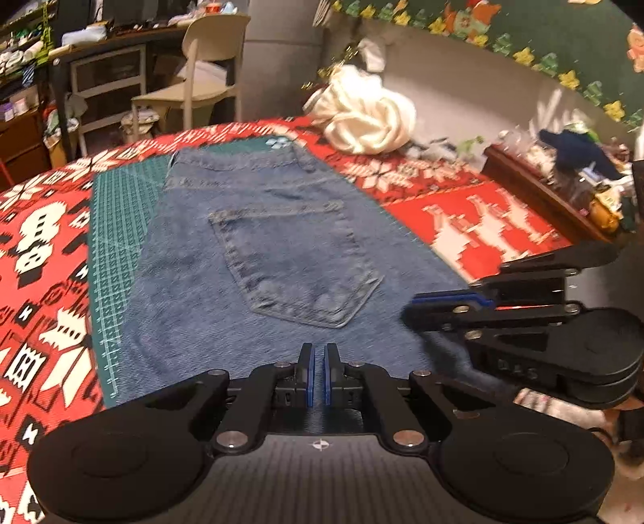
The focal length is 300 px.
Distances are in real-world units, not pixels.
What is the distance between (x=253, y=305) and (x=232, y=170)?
0.546 ft

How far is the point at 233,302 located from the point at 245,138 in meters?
0.340

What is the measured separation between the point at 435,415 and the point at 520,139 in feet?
3.203

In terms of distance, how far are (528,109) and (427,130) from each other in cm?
53.0

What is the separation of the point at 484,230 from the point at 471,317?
0.827 feet

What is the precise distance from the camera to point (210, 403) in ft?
0.242

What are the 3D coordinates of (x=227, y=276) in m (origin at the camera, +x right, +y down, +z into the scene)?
(-0.064, -0.003, 0.198)

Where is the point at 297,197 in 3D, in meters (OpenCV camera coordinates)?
(-0.022, -0.078, 0.273)

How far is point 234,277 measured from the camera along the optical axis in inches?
7.82

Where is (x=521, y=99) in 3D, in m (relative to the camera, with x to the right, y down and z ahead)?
(0.751, -0.680, 0.782)

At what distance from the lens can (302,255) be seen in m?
0.222

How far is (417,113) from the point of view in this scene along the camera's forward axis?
1229 mm

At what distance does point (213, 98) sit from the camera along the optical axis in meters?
0.930

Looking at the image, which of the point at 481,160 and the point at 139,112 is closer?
the point at 481,160

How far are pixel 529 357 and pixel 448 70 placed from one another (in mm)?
1373

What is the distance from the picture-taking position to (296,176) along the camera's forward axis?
296 mm

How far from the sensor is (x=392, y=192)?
1.175 feet

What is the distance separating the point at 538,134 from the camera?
2.350ft

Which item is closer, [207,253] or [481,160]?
[207,253]

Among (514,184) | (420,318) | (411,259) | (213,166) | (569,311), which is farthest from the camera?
(514,184)

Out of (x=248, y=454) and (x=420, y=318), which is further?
(x=420, y=318)

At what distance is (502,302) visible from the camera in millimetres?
156

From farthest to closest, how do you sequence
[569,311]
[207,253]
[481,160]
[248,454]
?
[481,160] > [207,253] > [569,311] > [248,454]
